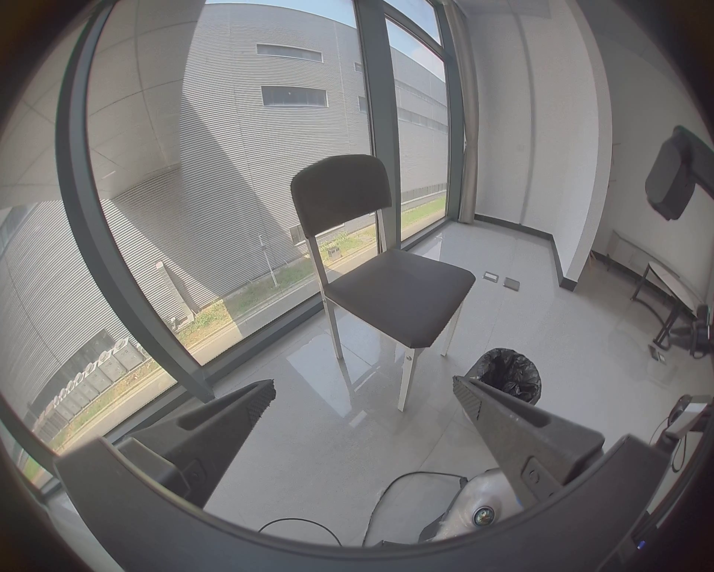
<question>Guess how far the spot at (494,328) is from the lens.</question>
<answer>33.7 inches</answer>
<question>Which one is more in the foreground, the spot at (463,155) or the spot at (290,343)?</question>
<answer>The spot at (290,343)</answer>
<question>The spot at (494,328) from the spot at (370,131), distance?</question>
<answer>53.2 inches</answer>
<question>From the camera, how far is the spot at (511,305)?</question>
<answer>37.6 inches</answer>
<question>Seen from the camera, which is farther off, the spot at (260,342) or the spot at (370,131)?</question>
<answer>The spot at (370,131)</answer>
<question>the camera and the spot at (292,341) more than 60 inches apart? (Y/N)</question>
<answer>N</answer>
